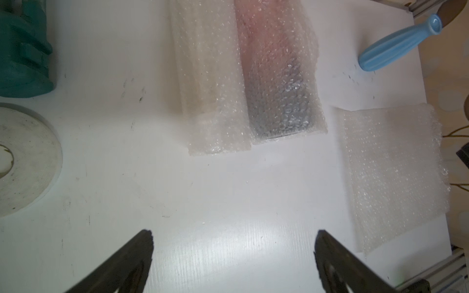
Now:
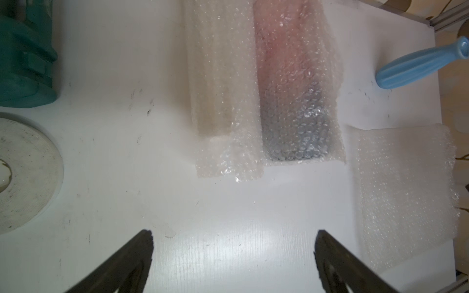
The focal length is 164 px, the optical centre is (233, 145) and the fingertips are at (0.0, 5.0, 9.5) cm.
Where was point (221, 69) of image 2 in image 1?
[205, 50]
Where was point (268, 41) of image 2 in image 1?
[249, 26]
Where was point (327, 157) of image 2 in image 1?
[309, 128]
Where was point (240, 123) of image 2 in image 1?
[225, 98]
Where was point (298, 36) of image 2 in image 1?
[275, 17]
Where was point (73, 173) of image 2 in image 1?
[71, 158]
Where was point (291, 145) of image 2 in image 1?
[274, 118]
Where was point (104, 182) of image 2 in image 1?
[101, 165]
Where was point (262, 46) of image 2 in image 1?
[244, 31]
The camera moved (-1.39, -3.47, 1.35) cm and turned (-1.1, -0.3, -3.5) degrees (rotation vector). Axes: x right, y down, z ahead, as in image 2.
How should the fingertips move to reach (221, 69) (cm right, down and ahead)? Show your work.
Same point in image 1: (205, 50)
Lens distortion: small, but non-square pixels can throw off triangulation
Depth ≈ 18.9 cm
Right of the camera ≈ -1.3 cm
Down from the camera ≈ -8.2 cm
From the fingertips = (right, down, depth) − fingertips = (-1.3, -8.2, 18.9) − (0.0, 5.0, 9.5) = (-1.3, -13.2, 9.4) cm
Is that point where the fingertips would close? no
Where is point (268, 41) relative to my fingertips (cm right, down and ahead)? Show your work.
Same point in image 1: (249, 26)
Lens distortion: small, but non-square pixels can throw off triangulation
Depth ≈ 22.2 cm
Right of the camera ≈ 4.7 cm
Down from the camera ≈ -13.2 cm
From the fingertips = (right, down, depth) − fingertips = (4.7, -13.2, 22.2) − (0.0, 5.0, 9.5) = (4.7, -18.2, 12.7) cm
Is that point where the fingertips would close? no
